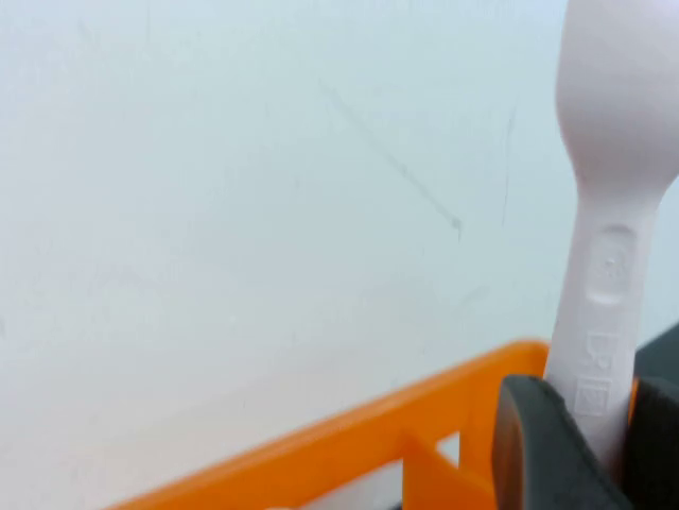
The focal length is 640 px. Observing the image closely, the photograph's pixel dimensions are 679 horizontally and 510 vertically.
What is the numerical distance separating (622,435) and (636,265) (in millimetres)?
30

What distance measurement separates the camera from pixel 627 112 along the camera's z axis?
97 millimetres

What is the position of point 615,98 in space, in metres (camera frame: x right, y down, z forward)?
(0.042, -0.025, 0.097)

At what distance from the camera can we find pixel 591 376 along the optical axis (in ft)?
0.365

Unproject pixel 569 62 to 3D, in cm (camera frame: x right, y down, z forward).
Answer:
(3.6, -3.1, 9.9)

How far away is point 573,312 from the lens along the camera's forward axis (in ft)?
0.363

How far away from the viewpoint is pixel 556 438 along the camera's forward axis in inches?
3.57

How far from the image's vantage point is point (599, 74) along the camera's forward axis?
0.097 metres

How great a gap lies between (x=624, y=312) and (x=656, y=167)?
0.024 metres

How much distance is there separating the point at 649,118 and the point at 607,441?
5.4cm

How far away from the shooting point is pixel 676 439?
9.7 cm

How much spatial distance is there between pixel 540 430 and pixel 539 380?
0.018 m

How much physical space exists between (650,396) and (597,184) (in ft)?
0.116

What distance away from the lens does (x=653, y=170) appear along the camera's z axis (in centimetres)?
10.2

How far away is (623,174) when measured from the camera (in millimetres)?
103

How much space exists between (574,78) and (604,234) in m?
0.026

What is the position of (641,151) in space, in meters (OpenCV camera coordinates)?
(0.047, -0.017, 0.100)

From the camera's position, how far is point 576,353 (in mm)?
111
